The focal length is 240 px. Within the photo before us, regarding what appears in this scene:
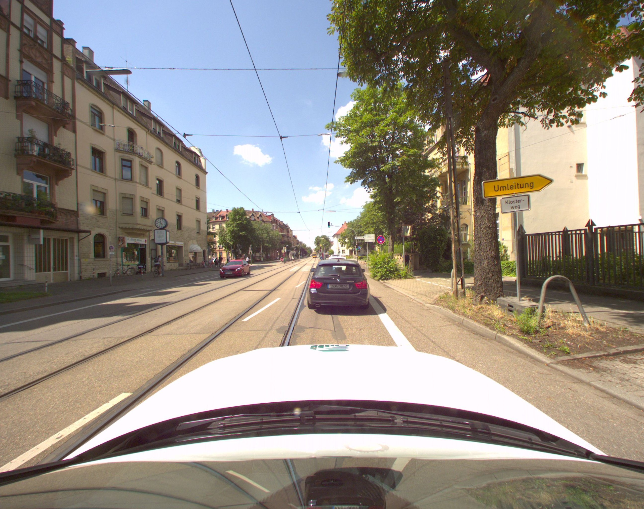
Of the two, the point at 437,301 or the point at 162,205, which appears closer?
the point at 437,301

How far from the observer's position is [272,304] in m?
7.54

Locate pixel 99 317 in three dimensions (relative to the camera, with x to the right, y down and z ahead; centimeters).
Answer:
(-630, 175, 669)

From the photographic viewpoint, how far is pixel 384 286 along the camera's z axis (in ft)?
41.2

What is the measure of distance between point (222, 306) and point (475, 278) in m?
7.30

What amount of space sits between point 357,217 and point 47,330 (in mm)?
52079

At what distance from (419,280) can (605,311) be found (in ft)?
26.0

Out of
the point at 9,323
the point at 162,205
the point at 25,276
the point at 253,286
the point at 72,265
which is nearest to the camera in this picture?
the point at 9,323

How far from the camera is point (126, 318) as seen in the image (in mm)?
6415

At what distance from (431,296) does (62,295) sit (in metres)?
16.4

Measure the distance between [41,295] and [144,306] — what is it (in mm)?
6919

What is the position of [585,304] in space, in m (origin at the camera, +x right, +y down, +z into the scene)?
(6.59, 1.29, 6.12)

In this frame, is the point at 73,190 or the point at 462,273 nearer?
the point at 462,273

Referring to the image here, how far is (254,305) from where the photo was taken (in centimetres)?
755

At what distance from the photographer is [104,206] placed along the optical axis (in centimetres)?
2038

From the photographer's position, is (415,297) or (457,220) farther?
(415,297)

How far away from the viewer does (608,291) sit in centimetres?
688

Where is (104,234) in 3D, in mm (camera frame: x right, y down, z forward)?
(-18530, -1516, 20088)

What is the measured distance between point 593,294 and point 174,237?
3543 cm

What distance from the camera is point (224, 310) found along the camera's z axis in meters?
6.99

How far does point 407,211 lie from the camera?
19874 millimetres

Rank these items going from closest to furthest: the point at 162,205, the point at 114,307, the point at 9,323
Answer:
the point at 9,323, the point at 114,307, the point at 162,205

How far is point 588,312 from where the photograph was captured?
5.44 metres
